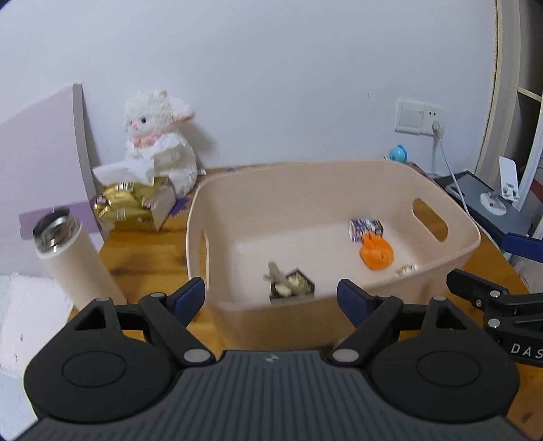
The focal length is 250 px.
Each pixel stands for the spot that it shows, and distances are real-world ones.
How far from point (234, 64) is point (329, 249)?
1.323 feet

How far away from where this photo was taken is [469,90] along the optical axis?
0.478 meters

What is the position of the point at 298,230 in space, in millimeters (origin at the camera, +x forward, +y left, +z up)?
(365, -38, -14)

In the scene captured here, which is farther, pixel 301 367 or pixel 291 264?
pixel 291 264

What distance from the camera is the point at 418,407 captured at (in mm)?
36

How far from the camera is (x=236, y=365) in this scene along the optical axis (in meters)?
0.056

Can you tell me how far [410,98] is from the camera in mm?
506

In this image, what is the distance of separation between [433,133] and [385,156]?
0.164 metres

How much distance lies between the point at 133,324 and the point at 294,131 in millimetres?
533

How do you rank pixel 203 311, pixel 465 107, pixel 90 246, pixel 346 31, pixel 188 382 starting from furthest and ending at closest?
1. pixel 465 107
2. pixel 346 31
3. pixel 203 311
4. pixel 90 246
5. pixel 188 382

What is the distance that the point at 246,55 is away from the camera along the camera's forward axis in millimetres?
435

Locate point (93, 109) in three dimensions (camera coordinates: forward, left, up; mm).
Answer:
(443, 422, 262)

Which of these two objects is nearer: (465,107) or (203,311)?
(203,311)

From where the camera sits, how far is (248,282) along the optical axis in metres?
0.305

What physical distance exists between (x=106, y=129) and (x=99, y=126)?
2.2 cm

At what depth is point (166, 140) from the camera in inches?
16.41

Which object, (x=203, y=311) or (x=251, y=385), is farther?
(x=203, y=311)

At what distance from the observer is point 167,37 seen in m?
0.385

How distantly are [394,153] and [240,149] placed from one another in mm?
357

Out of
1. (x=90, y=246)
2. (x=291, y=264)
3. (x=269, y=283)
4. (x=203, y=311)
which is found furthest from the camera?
(x=291, y=264)

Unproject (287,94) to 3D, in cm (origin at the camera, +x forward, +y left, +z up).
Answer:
(49.4, -3.2, 26.9)

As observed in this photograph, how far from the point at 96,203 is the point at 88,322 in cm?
39.2

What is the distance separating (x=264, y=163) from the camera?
23.20 inches
